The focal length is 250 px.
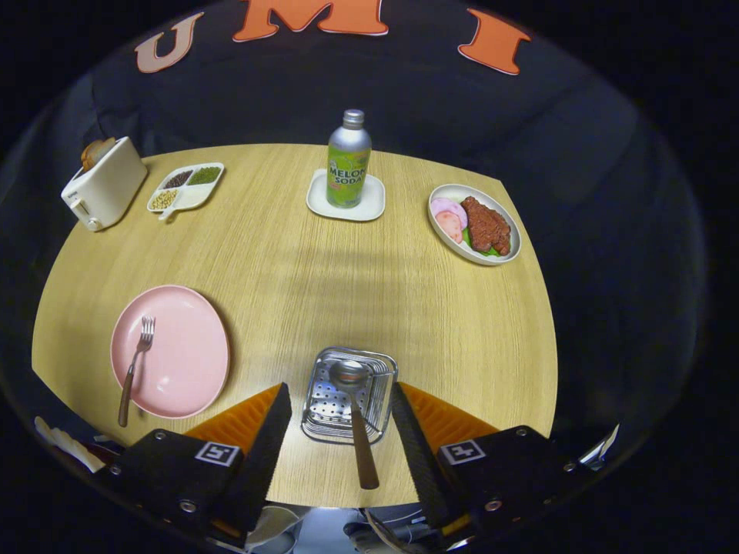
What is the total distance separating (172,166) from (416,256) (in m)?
0.65

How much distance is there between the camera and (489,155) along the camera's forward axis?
58.1 centimetres

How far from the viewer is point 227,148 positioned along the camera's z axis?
1.615 ft

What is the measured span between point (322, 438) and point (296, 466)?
0.06 meters

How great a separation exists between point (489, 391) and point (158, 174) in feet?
2.86

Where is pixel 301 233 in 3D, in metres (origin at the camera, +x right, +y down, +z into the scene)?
(-0.107, -0.080, 0.385)

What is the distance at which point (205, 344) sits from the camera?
0.26 m

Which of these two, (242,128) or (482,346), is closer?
(482,346)

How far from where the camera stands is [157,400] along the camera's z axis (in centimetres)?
20.2

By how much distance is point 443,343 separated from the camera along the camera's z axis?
0.33 m

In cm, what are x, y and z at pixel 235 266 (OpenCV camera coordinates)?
(-19.6, -2.0, 33.6)

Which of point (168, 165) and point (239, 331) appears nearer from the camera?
point (239, 331)

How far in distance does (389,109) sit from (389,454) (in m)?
0.78

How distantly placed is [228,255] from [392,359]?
29.7cm

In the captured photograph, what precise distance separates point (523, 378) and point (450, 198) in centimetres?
39.7

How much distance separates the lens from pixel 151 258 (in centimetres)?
31.2

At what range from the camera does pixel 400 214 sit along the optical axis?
1.432 feet

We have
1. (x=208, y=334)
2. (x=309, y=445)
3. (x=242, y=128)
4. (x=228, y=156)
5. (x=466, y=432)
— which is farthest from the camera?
(x=242, y=128)

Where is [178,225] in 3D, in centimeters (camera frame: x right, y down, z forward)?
(-34.5, -11.4, 35.6)

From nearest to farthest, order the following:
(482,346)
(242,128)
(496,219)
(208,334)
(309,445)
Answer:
1. (309,445)
2. (208,334)
3. (482,346)
4. (496,219)
5. (242,128)

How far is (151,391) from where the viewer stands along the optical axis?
206 mm

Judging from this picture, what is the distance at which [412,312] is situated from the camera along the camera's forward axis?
1.130 feet

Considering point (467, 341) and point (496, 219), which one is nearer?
point (467, 341)
